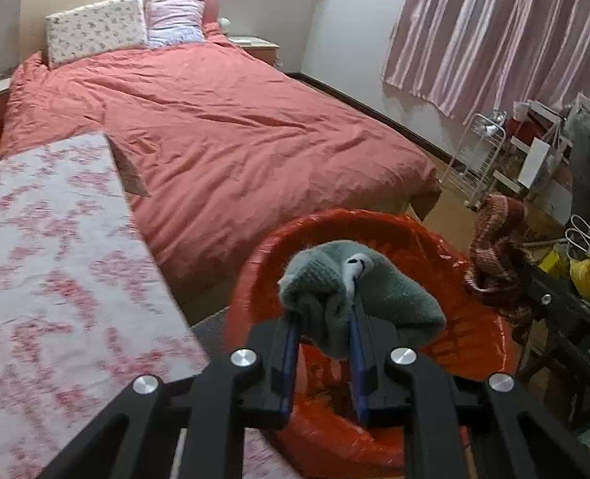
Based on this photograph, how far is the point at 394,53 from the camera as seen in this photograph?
7.077ft

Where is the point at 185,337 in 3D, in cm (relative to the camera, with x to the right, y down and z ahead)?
(-8.0, 7.1, 21.6)

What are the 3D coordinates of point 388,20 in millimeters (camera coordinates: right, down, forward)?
(740, -1809, 2122)

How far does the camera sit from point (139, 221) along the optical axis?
0.608 m

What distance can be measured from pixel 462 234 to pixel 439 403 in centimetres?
180.2

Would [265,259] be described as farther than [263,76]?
No

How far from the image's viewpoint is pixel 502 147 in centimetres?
160.1

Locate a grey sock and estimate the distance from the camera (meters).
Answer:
(396, 300), 0.120 meters

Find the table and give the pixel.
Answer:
[38, 271]

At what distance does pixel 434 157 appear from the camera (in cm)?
229.5

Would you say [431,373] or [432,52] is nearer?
[431,373]

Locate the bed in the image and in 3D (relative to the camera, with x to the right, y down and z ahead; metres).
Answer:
(222, 129), at (-0.245, -0.355, 0.997)

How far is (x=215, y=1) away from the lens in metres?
1.849

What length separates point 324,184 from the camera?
84.2 centimetres

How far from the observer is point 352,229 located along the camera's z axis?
1.213 feet

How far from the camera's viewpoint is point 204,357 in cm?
20.9

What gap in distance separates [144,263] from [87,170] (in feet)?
0.573

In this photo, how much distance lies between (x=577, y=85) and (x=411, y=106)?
1.362 m

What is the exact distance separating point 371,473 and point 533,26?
2.394 metres

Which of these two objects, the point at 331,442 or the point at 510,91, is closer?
the point at 331,442
